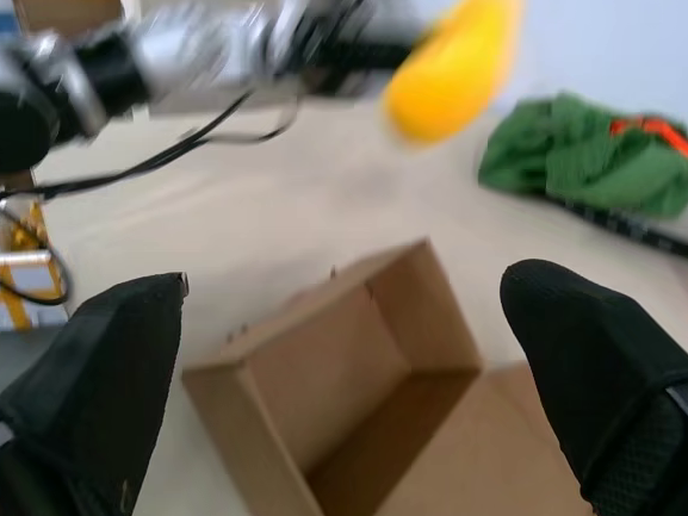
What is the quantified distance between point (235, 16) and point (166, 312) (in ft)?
0.906

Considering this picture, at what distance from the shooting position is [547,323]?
8.4 cm

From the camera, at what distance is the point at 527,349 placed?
93 millimetres

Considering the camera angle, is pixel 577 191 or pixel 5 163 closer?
pixel 5 163

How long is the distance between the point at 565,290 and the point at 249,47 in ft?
0.908

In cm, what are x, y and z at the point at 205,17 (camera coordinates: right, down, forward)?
(-9.0, -15.6, 29.9)

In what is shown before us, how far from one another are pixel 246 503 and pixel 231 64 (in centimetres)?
26.0

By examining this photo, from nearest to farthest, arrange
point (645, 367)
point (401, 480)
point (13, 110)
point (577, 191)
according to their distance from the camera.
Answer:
point (645, 367)
point (401, 480)
point (13, 110)
point (577, 191)

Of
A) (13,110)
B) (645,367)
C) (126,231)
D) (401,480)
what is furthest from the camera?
(126,231)

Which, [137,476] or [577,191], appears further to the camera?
[577,191]

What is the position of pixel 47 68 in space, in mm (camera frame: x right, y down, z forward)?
(-175, -112, 268)

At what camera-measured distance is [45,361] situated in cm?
6.1

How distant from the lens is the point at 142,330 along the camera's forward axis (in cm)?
7.6

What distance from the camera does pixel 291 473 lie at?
18.3cm

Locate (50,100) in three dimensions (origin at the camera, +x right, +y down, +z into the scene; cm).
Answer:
(-17.5, -9.4, 27.1)

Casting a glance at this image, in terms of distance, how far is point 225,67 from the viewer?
0.303m

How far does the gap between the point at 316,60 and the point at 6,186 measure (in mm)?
216

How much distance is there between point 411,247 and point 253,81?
0.496ft

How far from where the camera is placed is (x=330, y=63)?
0.291 m

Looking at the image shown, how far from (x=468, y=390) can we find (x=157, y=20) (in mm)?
295

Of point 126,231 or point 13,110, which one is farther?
point 126,231

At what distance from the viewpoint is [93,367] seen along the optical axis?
6.1 cm

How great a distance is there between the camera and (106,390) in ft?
0.209
